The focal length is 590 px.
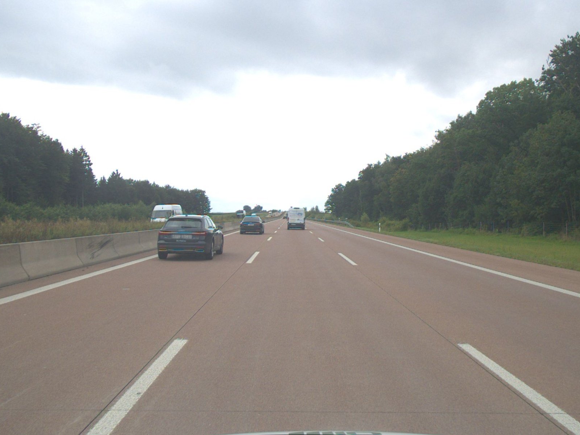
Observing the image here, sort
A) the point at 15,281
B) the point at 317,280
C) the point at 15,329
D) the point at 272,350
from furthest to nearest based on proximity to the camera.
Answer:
the point at 317,280 → the point at 15,281 → the point at 15,329 → the point at 272,350

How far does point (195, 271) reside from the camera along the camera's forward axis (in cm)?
1623

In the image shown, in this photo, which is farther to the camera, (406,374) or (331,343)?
(331,343)

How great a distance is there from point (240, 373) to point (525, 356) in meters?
3.23

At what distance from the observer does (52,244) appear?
15.2m

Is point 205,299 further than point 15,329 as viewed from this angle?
Yes

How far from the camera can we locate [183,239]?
1718cm

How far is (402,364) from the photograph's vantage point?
615cm

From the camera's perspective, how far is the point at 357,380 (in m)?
5.49

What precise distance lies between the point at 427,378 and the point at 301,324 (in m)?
2.99

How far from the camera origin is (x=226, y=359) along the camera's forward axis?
639cm

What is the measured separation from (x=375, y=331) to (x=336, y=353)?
149cm

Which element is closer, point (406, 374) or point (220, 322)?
point (406, 374)

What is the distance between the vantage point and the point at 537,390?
17.2 ft

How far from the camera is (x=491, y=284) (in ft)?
44.9

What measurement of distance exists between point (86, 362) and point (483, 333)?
5.03 m

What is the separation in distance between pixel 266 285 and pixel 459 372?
7.63 meters

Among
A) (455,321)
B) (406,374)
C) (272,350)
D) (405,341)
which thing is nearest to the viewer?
(406,374)

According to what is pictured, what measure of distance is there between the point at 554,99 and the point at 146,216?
66.3 m

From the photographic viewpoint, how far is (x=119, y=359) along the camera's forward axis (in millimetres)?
6257

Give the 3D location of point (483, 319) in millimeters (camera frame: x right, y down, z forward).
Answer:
(2972, 1497, 8950)

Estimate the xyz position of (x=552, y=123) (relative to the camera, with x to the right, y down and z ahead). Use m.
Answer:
(28.66, -9.74, 63.14)

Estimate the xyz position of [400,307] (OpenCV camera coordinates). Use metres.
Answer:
(1.93, 1.49, 10.13)
